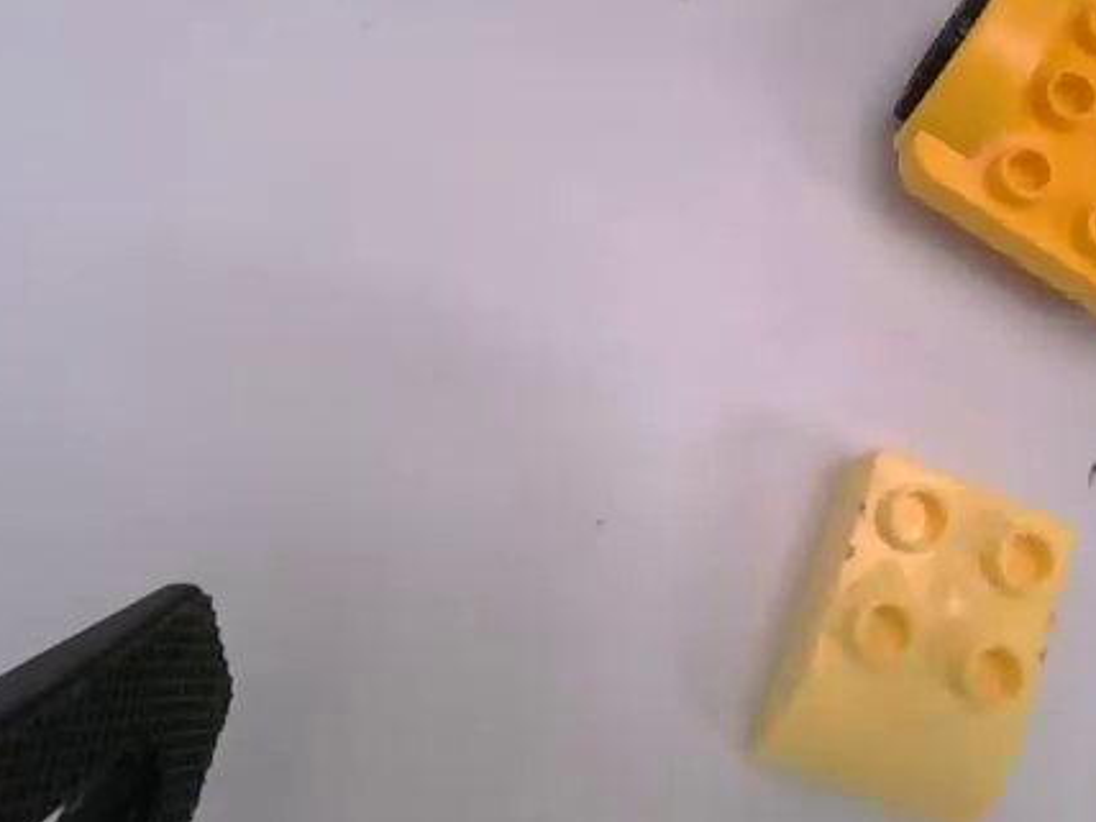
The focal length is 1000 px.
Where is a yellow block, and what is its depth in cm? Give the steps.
Pixel: (910, 672)
Edge pixels: (868, 794), (974, 487)
Span in the image = √((974 − 868)² + (794 − 487)²) = 325 px
Actual span ≈ 4.5 cm
Depth = focal length × actual span / span in the image = 1000 × 4.5 / 325 = 13.8 cm
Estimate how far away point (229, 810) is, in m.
0.139
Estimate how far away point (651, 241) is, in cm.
16.8
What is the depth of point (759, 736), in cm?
14.4
